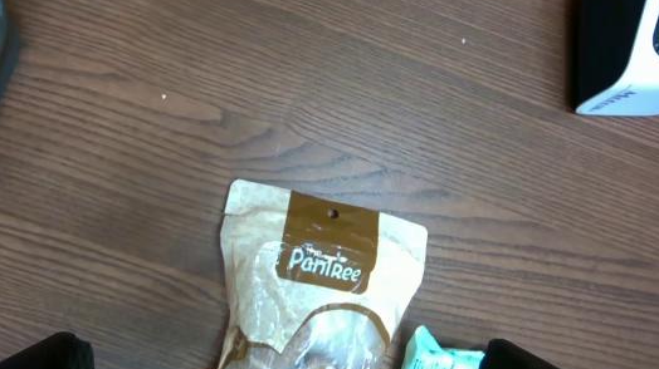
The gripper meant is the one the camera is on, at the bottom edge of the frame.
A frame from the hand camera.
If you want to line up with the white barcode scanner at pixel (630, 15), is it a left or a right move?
Right
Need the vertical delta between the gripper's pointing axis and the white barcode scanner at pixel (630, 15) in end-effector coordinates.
Up: 72 mm
